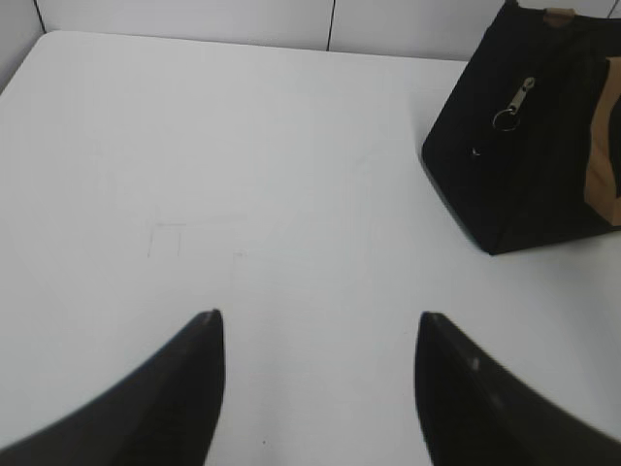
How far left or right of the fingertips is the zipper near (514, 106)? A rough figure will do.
Right 16 cm.
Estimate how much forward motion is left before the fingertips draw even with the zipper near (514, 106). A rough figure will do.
30 cm.
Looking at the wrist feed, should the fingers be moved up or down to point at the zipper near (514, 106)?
Up.
